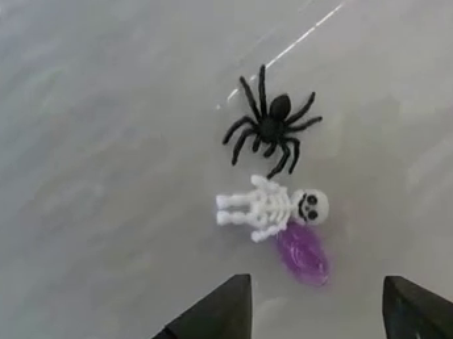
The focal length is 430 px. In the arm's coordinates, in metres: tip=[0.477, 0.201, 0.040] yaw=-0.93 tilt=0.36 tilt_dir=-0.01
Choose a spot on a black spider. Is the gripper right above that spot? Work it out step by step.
Black spider: at (271, 128)
Where the gripper would land: (287, 270)
Gap right in the picture ~ -0.006 m
Gap up in the picture ~ 0.046 m
Picture right, in the arm's axes = (cos(yaw), sin(yaw)) = (cos(-0.93), sin(-0.93)) = (0.598, -0.802)
Picture up, in the arm's axes = (-sin(yaw), cos(yaw)) = (0.802, 0.598)
Move = gap right * picture right + gap up * picture up = -0.006 * (0.598, -0.802) + 0.046 * (0.802, 0.598) = (0.033, 0.032) m
Goal = tip + move = (0.477, 0.201) + (0.033, 0.032) = (0.510, 0.233) m
Length of the move = sqrt(0.033**2 + 0.032**2) = 0.046 m
Lined up (within 0.02 m)? 0.046 >= 0.02, so no
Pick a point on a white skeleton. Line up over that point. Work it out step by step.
White skeleton: at (274, 208)
Where the gripper would land: (287, 270)
Gap right in the picture ~ -0.006 m
Gap up in the picture ~ 0.021 m
Picture right, in the arm's axes = (cos(yaw), sin(yaw)) = (cos(-0.93), sin(-0.93)) = (0.598, -0.802)
Picture up, in the arm's axes = (-sin(yaw), cos(yaw)) = (0.802, 0.598)
Move = gap right * picture right + gap up * picture up = -0.006 * (0.598, -0.802) + 0.021 * (0.802, 0.598) = (0.013, 0.017) m
Goal = tip + move = (0.477, 0.201) + (0.013, 0.017) = (0.490, 0.218) m
Length of the move = sqrt(0.013**2 + 0.017**2) = 0.021 m
Lined up before moving (within 0.02 m)? 0.021 >= 0.02, so no
